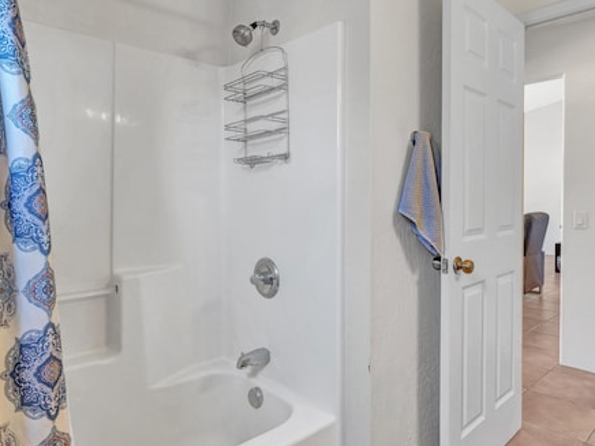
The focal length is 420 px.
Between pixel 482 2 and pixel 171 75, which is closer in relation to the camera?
pixel 482 2

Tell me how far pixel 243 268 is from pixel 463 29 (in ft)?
4.67

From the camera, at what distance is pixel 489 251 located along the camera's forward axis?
1.77 metres

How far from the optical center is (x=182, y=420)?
197cm

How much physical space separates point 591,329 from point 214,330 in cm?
248

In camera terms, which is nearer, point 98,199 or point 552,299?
point 98,199

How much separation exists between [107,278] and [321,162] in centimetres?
108

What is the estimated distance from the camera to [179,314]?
2.07 metres

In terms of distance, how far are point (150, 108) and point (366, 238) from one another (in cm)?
120

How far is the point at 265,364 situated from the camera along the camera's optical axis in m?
1.91

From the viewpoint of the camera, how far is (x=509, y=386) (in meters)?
1.98

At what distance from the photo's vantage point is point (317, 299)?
169 centimetres

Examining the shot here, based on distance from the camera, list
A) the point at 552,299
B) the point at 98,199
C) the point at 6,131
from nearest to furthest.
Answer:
the point at 6,131 < the point at 98,199 < the point at 552,299

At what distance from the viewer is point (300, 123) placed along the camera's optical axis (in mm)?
1713

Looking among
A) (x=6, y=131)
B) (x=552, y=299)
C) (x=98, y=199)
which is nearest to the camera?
(x=6, y=131)

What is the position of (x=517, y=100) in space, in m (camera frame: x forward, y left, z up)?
(1.96, -1.07, 0.60)

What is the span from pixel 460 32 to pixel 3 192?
5.06 ft

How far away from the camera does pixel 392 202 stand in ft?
5.13

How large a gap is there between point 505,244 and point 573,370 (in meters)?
1.59

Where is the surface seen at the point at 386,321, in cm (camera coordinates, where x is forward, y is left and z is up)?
(156, -34, -36)

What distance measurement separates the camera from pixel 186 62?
2061 millimetres

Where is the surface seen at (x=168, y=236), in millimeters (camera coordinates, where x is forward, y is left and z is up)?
(2060, 614, -62)

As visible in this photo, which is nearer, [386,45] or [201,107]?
[386,45]
